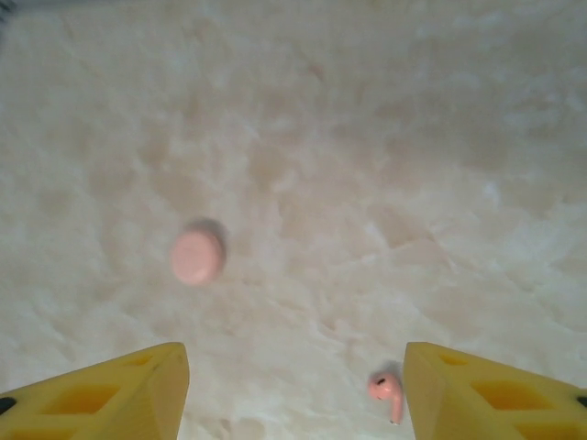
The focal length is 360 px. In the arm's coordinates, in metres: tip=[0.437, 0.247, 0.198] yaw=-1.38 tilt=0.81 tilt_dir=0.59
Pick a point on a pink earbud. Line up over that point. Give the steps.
Pink earbud: pixel (383, 385)
Where the gripper would land: (390, 338)
Error right in the image ≈ -0.005 m
Error up in the image ≈ -0.030 m
Image right, in the arm's axes = (cos(yaw), sin(yaw)) = (cos(-1.38), sin(-1.38)) = (0.190, -0.982)
Image up, in the arm's axes = (-sin(yaw), cos(yaw)) = (0.982, 0.190)
Move = error right · image right + error up · image up = -0.005 · (0.190, -0.982) + (-0.030) · (0.982, 0.190) = (-0.030, -0.001) m
New position = tip + move = (0.437, 0.247) + (-0.030, -0.001) = (0.407, 0.246) m
Length of the move = √((-0.030)² + (-0.001)²) = 0.030 m
Lined up before the move (within 0.02 m)? 0.030 ≥ 0.02, so no
